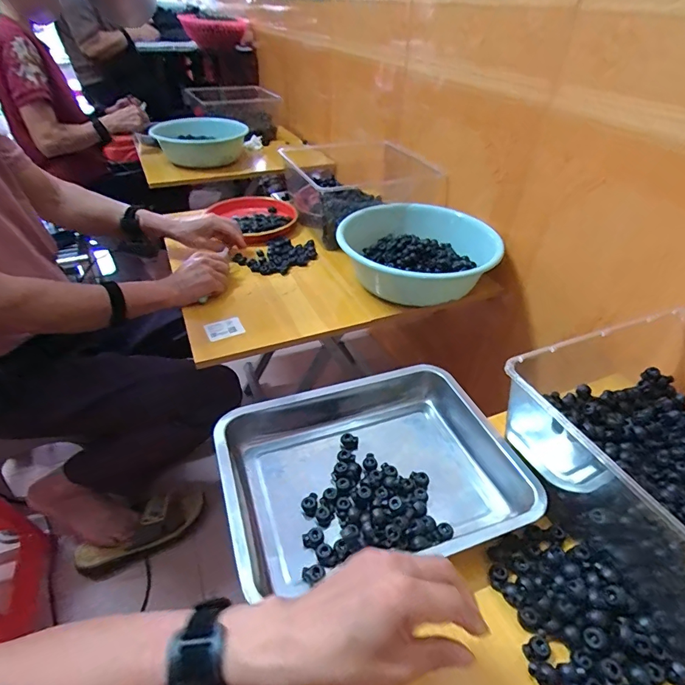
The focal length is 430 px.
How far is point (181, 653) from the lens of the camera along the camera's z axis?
0.278 m

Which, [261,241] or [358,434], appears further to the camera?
[261,241]

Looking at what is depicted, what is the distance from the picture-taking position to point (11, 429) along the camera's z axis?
757 mm

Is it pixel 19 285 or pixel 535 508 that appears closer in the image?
pixel 535 508

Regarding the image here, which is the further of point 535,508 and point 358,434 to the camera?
point 358,434

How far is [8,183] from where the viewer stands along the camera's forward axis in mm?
742

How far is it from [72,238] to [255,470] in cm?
119.6

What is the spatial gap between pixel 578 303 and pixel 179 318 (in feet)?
2.607

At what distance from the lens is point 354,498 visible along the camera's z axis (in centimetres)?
47.5

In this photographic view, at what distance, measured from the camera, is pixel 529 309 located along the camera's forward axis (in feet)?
2.732

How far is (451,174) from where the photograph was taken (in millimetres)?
958

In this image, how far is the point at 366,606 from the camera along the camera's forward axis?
27.6cm

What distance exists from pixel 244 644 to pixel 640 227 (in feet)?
2.272

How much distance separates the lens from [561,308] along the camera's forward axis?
77.3 centimetres

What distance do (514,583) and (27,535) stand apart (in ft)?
3.215

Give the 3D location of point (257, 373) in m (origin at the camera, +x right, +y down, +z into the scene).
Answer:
(-0.251, 0.092, 1.275)

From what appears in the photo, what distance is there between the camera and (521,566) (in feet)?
1.408

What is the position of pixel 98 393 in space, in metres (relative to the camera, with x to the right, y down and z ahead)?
(-0.433, 0.090, 0.774)

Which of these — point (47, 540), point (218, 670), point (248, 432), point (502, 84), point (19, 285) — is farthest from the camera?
point (47, 540)

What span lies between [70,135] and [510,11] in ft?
4.543

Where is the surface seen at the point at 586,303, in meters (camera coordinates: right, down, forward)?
(0.411, -0.066, 0.731)

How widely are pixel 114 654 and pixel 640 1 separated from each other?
2.860 feet

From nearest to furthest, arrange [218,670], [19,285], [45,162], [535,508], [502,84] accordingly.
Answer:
[218,670]
[535,508]
[19,285]
[502,84]
[45,162]
